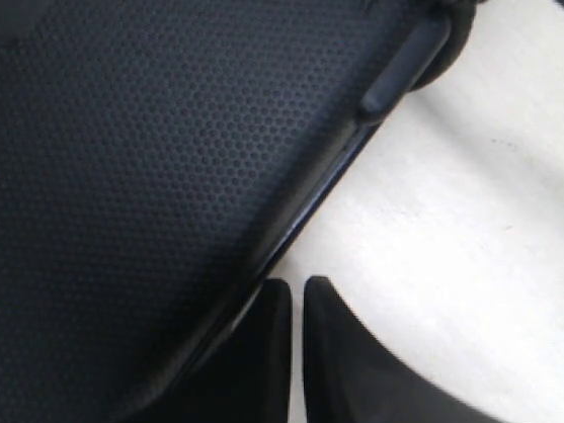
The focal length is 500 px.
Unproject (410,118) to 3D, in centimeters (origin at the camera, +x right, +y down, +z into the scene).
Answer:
(4.1, -3.0, 16.0)

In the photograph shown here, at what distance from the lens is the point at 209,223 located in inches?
4.14

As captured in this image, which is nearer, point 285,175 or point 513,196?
point 285,175

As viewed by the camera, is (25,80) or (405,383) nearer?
(405,383)

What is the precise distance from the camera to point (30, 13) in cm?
11.2

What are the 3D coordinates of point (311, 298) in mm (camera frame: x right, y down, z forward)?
(6, 18, 102)

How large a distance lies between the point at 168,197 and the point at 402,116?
0.087 metres

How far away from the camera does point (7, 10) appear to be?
11.2 centimetres

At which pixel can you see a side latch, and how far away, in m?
[400,68], 0.105 m

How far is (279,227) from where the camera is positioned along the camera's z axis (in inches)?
4.28

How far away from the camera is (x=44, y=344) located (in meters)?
0.108

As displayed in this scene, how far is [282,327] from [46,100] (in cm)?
7.2

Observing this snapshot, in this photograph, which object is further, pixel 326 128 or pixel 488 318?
pixel 488 318

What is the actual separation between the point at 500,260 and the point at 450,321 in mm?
24

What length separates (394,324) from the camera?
0.502 feet

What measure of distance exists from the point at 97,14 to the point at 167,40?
0.057 feet

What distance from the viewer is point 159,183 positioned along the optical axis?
106 mm

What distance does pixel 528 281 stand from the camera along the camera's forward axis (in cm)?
15.3
